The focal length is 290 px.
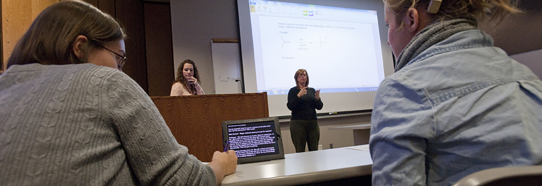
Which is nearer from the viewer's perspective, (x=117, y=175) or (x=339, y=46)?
(x=117, y=175)

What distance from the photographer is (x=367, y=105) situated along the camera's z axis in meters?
4.27

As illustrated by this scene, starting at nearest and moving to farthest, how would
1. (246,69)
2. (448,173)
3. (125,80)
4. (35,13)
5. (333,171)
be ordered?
(448,173) < (125,80) < (333,171) < (35,13) < (246,69)

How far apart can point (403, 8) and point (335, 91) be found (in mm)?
3308

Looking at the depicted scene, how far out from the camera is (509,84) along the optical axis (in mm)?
542

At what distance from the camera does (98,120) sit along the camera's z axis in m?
0.60

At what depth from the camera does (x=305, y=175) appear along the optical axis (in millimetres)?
790

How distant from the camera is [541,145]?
485 mm

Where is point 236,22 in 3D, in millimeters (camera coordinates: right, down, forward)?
(-473, -964, 3910)

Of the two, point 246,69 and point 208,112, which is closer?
point 208,112

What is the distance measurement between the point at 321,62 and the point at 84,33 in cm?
342

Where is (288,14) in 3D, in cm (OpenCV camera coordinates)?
(24, -104, 384)

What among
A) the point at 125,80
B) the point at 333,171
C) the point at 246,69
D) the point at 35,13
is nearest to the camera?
the point at 125,80

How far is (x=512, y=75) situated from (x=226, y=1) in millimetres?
3700

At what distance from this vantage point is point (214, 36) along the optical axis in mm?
3822

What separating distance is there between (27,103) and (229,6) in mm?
3521

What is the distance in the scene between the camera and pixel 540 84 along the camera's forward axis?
566 mm

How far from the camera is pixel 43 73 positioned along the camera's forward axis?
65 centimetres

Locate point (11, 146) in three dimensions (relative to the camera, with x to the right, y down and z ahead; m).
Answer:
(-0.50, 0.10, 0.56)

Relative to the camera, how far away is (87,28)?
74 cm

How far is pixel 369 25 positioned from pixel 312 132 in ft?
7.07

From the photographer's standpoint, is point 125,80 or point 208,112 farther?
point 208,112

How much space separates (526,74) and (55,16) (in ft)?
3.49
